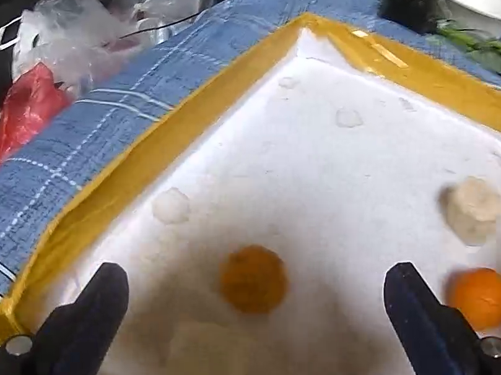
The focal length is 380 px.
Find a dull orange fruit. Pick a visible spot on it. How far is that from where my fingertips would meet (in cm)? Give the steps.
Where the fingertips would meet: pixel (253, 263), depth: about 13.1 cm
Dull orange fruit: pixel (254, 278), depth: about 16.1 cm
Ahead = object depth - fingertip depth = 16.1 - 13.1 = 3.0 cm
Right of the fingertips: about 0.0 cm
Down from the fingertips: about 1.5 cm
Total distance = sqrt(ahead^2 + right^2 + down^2) = sqrt(3.0^2 + 0.0^2 + 1.5^2) = 3.4 cm
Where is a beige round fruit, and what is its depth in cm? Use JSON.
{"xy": [473, 209], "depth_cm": 19.3}
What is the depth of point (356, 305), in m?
0.178
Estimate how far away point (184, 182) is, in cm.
22.2
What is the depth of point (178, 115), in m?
0.207
